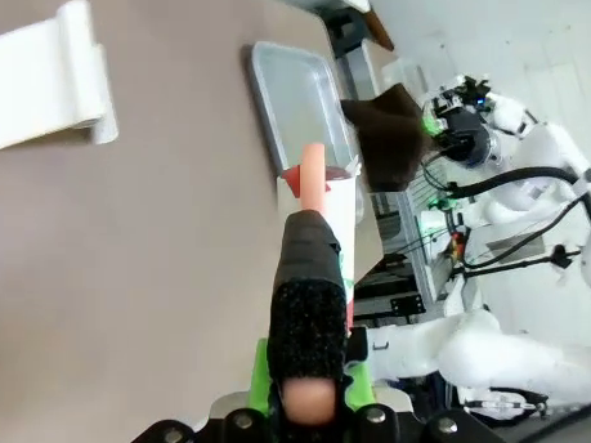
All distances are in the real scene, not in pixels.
### The point at (515, 322) and the point at (128, 211): distance?
367 centimetres

### Straight-line distance, the point at (435, 193) to the point at (439, 45)?
162 centimetres

### depth check: the point at (439, 45) beyond the point at (3, 326)? Yes or no?
Yes

